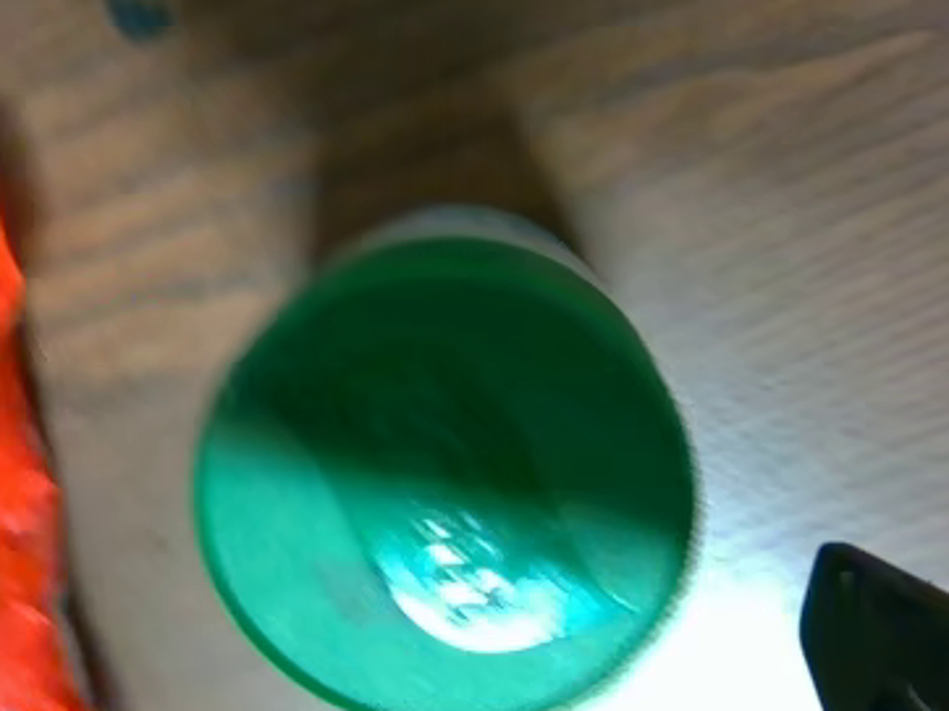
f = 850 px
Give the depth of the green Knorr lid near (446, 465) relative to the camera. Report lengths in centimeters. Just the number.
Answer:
10.0
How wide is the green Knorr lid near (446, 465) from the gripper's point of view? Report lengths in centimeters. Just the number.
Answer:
6.1
